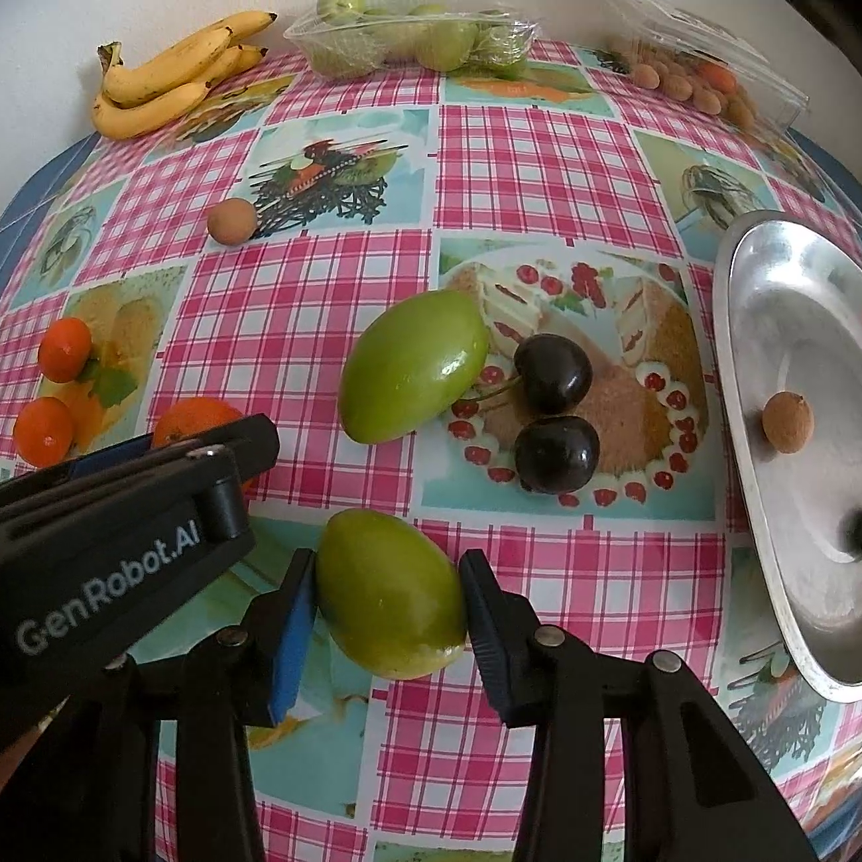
- the green fruit at (388, 591)_width (centimeters): 3.9
